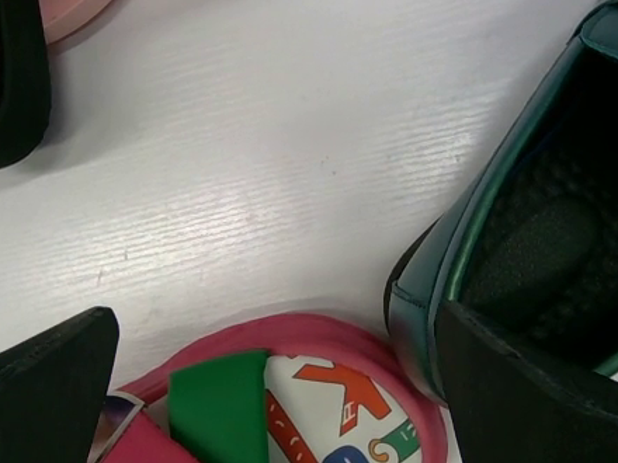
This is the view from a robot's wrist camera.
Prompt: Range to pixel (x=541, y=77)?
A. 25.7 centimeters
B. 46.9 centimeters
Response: A.

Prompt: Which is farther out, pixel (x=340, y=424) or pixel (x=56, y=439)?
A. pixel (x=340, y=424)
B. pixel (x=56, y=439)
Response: A.

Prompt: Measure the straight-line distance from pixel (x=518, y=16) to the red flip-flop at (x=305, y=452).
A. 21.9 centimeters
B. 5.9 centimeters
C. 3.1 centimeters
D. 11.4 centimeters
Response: A.

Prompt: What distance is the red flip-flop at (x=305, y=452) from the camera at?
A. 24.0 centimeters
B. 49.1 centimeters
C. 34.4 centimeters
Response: A.

